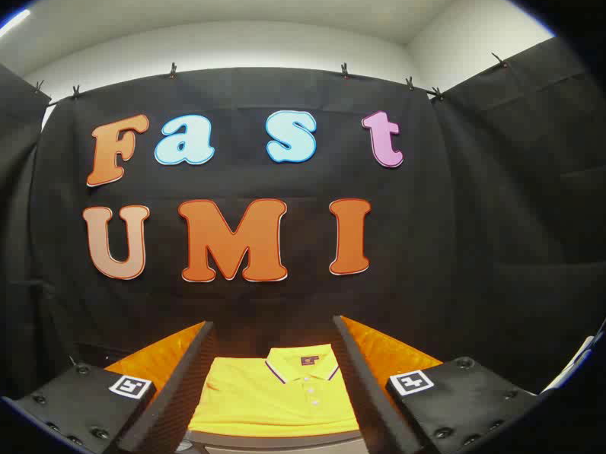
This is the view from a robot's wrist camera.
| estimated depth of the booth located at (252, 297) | 81.7 centimetres |
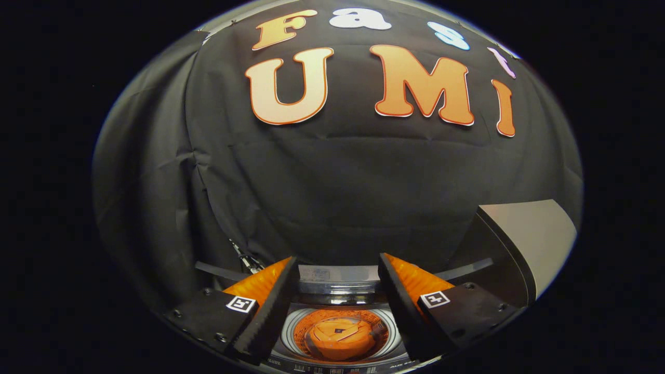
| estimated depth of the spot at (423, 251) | 64.6 centimetres |
